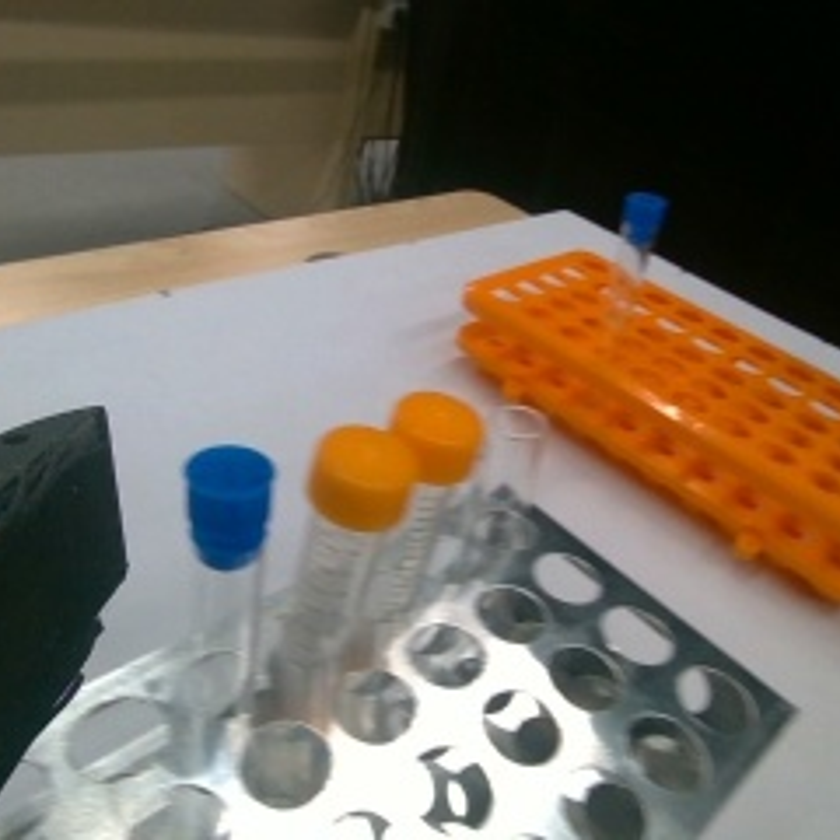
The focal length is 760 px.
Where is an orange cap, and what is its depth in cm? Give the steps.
Position in the image: (365, 474)
Edges: (313, 466), (411, 491)
Span in the image = sqrt((411 - 313)^2 + (491 - 466)^2) = 101 px
Real span ≈ 1.9 cm
Depth = focal length * real span / span in the image = 760 * 1.9 / 101 = 14.3 cm
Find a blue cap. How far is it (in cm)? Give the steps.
Position in the image: (229, 470)
Edges: (229, 446), (229, 568)
Span in the image = 568 - 446 = 122 px
Real span ≈ 2.3 cm
Depth = focal length * real span / span in the image = 760 * 2.3 / 122 = 14.3 cm
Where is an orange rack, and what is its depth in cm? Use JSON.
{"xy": [743, 432], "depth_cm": 34.6}
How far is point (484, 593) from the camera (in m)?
0.20
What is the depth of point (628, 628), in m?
0.20
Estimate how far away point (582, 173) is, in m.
1.38
